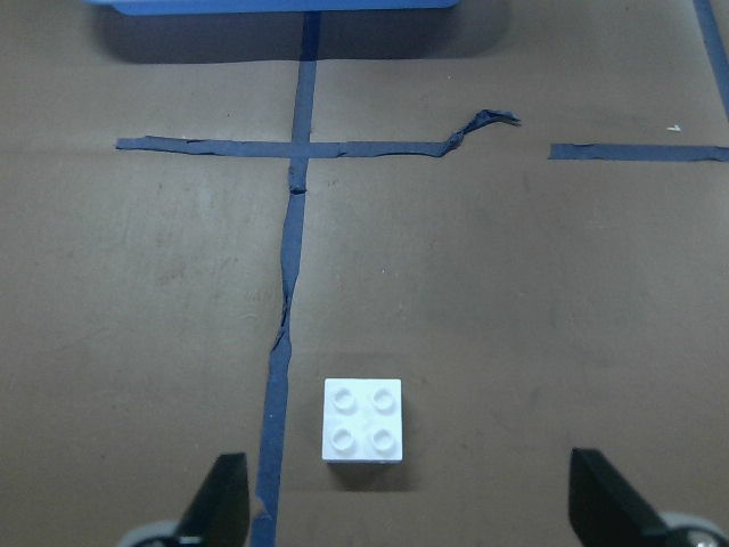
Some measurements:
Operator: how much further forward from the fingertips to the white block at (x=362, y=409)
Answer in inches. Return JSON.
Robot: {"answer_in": 2.1}
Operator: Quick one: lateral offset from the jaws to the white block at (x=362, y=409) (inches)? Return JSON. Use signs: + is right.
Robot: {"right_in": -0.5}
